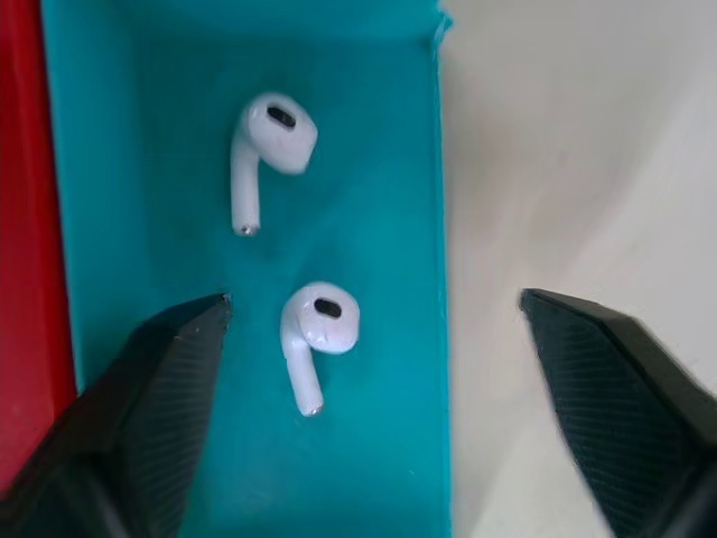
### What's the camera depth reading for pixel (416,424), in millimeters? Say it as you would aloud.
one hundred twenty-nine millimetres

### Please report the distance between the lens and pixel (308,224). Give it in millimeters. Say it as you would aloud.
one hundred twenty-three millimetres

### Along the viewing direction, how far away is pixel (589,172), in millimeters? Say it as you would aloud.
one hundred twenty-seven millimetres

